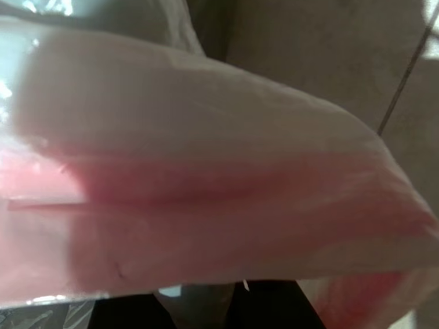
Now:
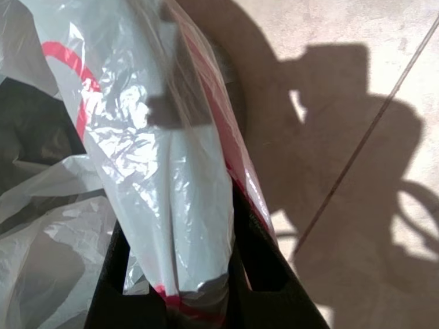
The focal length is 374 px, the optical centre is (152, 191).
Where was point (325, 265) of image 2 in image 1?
[410, 156]
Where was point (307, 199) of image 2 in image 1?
[378, 88]
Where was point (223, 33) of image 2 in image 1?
out of view
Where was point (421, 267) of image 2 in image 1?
out of view
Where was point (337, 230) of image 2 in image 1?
[419, 114]
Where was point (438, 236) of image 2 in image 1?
out of view
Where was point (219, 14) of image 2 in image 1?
out of view
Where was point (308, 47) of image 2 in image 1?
out of view
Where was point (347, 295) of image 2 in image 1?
out of view
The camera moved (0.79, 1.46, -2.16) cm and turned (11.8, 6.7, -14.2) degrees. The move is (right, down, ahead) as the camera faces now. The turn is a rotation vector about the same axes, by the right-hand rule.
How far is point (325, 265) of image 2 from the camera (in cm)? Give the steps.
Match in image 1: (410, 156)
Lens distortion: small
Without the rotation = (410, 156) rotated by (-11.8, -6.7, 14.2) degrees = (346, 288)
Disparity in y = 288 - 265 = 23 px
Pixels from centre = 288 - 191 = 97 px
Depth = (focal length · move down - pixels from centre · move ahead) / disparity = (374 · 1.46 - 97 · (-2.16)) / 23 = (546.04 - (-209.52)) / 23 = 755.56 / 23 = 32.9 cm
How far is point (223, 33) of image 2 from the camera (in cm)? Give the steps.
Match in image 1: out of view, so can't triangulate
Depth ≈ 33.3 cm
